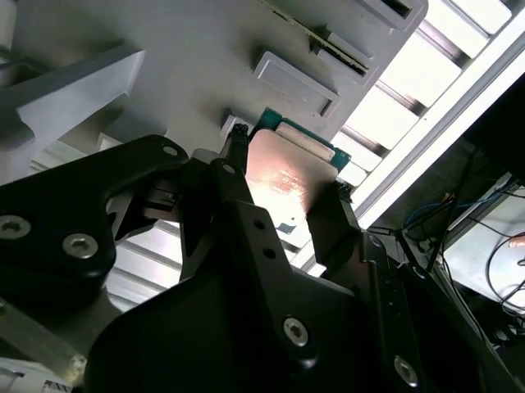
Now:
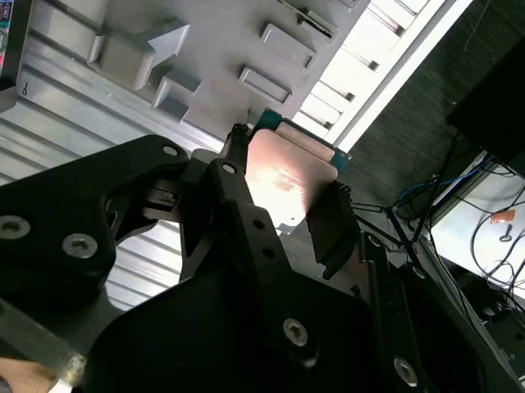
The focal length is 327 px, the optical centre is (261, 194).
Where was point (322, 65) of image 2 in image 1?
[345, 111]
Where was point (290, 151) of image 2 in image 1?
moved
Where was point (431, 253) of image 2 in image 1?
[445, 283]
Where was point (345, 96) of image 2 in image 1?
[376, 150]
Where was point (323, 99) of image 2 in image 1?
hidden
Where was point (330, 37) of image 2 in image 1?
[363, 74]
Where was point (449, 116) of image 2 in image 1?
[465, 132]
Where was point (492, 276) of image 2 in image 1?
[508, 301]
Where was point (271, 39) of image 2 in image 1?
[269, 74]
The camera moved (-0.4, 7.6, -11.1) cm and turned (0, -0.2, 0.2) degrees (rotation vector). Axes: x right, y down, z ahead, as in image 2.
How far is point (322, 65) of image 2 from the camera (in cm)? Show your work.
Same point in image 1: (345, 111)
Lens distortion: small
With the camera's turn undone = (345, 111) rotated by (0, 0.2, -0.2) degrees = (346, 111)
Parallax in y = 111 - 65 = 46 px
Pixels from centre = 111 - 194 = -83 px
Depth = (focal length * move down - pixels from centre * move ahead) / parallax = (327 * 7.6 - (-83) * (-11.1)) / 46 = (2485.2 - 921.3) / 46 = 1563.9 / 46 = 34.0 cm
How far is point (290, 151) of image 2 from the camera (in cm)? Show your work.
Same point in image 1: it moved, so can't triangulate
Depth: about 14.0 cm
